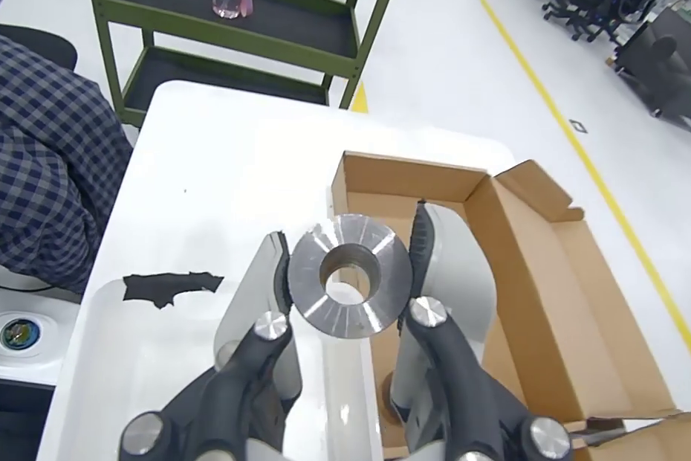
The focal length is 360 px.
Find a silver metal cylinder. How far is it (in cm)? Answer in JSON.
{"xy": [352, 241], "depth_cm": 11.8}
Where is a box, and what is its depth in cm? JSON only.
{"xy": [567, 345], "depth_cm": 37.8}
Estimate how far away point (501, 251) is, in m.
0.450
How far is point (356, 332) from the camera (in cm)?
10.9
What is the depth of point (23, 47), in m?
0.502
